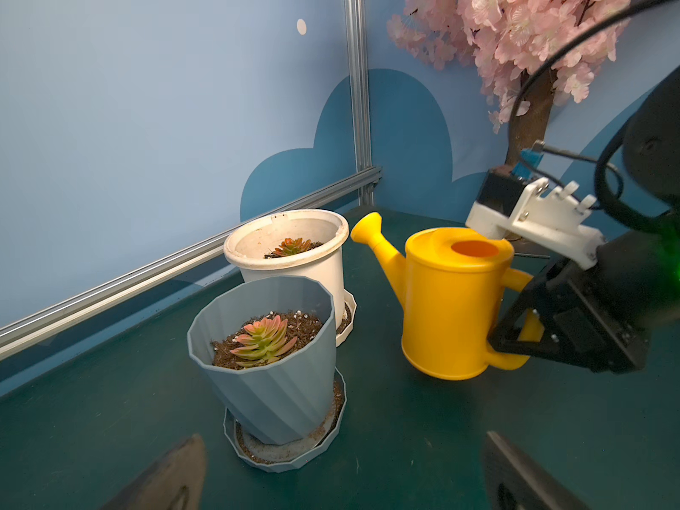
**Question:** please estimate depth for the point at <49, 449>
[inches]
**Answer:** 12.1 inches

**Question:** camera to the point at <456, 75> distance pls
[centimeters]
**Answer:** 62.6 centimeters

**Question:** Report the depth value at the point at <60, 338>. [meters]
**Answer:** 0.423 meters

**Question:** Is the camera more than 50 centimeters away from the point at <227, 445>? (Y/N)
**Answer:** N

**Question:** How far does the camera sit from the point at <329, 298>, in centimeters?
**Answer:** 27.5 centimeters

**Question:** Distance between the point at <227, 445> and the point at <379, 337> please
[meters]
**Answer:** 0.218 meters

